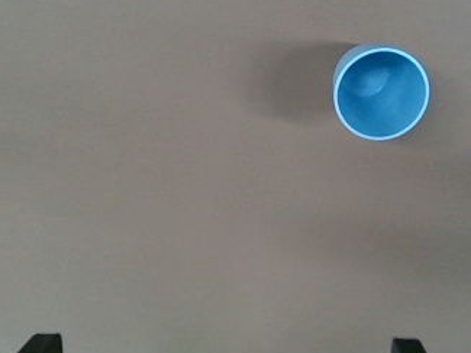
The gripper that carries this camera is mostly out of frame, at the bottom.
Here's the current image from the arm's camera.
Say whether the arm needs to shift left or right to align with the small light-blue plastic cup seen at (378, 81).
right
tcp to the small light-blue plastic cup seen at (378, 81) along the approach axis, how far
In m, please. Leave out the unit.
0.408
